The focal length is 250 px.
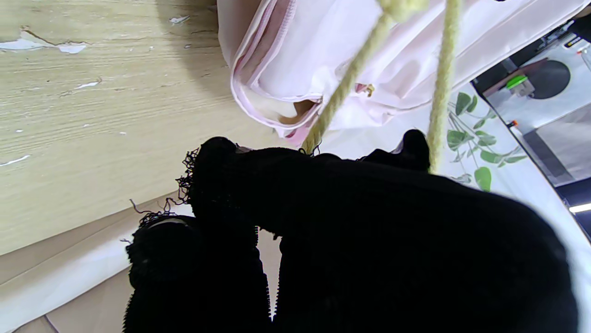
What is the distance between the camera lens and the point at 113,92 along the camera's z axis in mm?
208

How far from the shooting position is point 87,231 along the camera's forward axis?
0.410 meters

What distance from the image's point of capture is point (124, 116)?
0.240 metres

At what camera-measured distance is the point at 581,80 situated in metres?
2.115

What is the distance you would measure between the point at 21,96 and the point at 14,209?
18.8cm

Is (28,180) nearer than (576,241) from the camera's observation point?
Yes

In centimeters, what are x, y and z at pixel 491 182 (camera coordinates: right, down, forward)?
(72.4, 5.8, 90.2)

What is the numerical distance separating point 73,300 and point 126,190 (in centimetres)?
18.7

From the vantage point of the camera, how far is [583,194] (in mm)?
2390

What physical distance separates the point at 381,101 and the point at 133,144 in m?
0.332

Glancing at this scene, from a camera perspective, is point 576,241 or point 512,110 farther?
point 512,110

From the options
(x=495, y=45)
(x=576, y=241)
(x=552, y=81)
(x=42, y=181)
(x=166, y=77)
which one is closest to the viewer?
(x=166, y=77)

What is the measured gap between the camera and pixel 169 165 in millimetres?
375

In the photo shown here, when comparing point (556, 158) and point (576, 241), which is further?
point (556, 158)

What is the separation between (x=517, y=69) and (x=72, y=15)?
311.4cm

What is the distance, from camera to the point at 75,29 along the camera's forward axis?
0.153 meters

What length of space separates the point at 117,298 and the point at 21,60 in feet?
1.243

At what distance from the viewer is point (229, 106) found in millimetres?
316

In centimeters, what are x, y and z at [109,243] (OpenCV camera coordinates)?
(-30.2, 12.9, 41.8)

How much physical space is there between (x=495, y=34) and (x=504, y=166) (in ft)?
2.632

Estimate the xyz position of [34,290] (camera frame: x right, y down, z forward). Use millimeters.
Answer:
(-374, 181, 360)

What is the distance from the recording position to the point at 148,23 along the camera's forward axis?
0.173 m

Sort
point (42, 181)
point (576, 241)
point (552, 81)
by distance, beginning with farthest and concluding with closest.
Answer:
point (552, 81)
point (576, 241)
point (42, 181)
